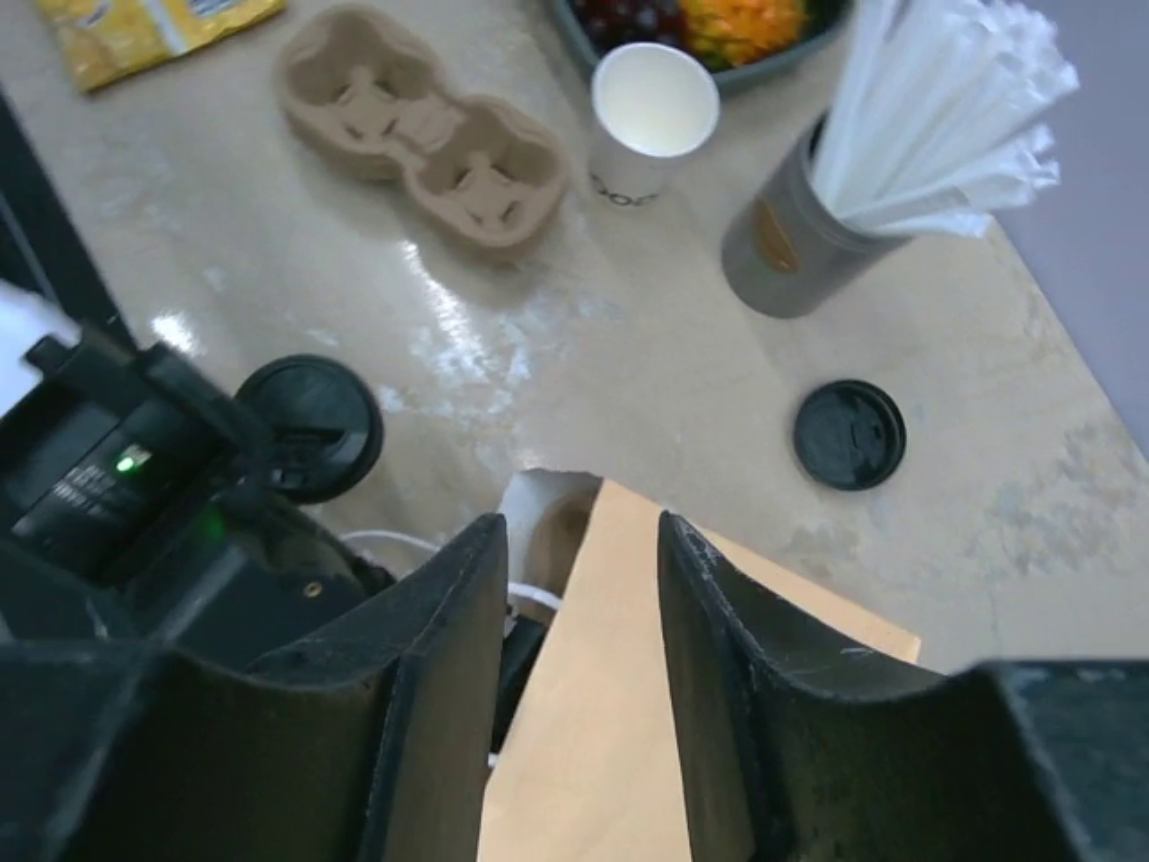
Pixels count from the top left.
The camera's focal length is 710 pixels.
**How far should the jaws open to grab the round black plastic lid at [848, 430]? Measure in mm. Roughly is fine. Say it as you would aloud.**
ninety-one millimetres

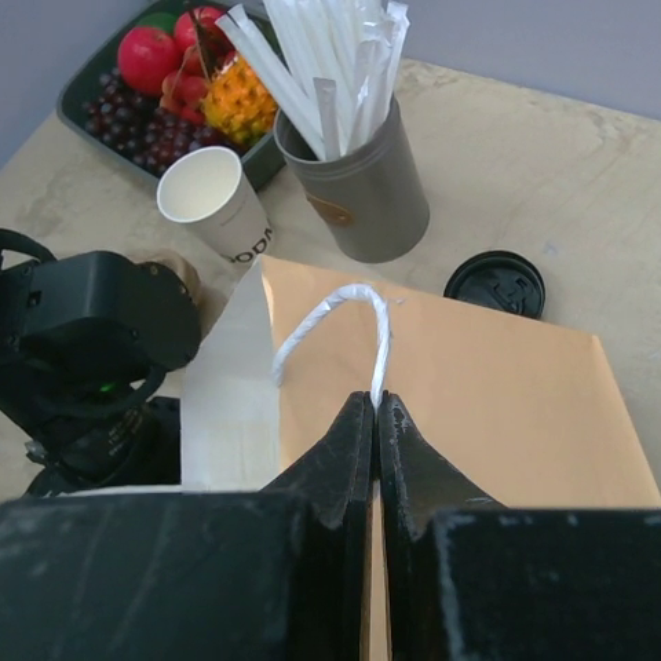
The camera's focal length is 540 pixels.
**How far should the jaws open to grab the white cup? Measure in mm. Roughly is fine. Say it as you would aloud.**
seventy-six millimetres

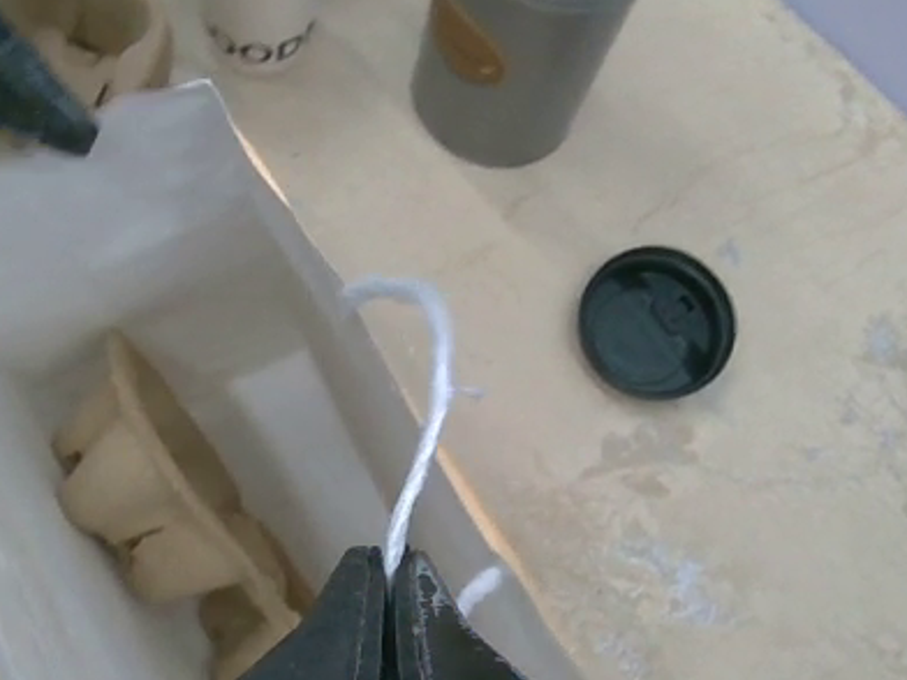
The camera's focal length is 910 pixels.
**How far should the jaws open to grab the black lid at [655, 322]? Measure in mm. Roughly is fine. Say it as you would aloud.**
ninety-two millimetres

